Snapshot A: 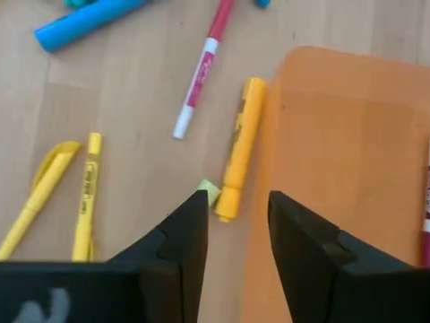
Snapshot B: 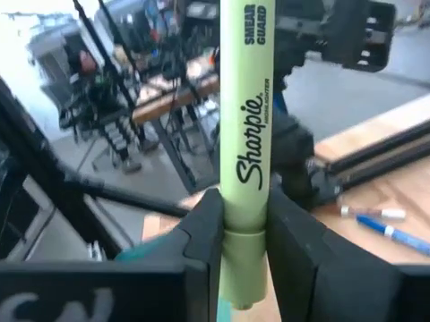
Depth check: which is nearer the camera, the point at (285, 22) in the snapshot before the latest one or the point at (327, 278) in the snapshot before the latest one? the point at (327, 278) in the snapshot before the latest one
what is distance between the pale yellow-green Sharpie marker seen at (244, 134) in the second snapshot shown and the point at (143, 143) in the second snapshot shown approx. 350.9 cm
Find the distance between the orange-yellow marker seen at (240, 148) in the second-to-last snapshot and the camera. approx. 24.1 cm
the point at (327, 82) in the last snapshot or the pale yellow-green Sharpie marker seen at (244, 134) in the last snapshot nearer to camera the pale yellow-green Sharpie marker seen at (244, 134) in the last snapshot
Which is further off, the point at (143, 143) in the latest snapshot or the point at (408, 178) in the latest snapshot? the point at (143, 143) in the latest snapshot
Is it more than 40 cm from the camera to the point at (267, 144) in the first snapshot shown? no
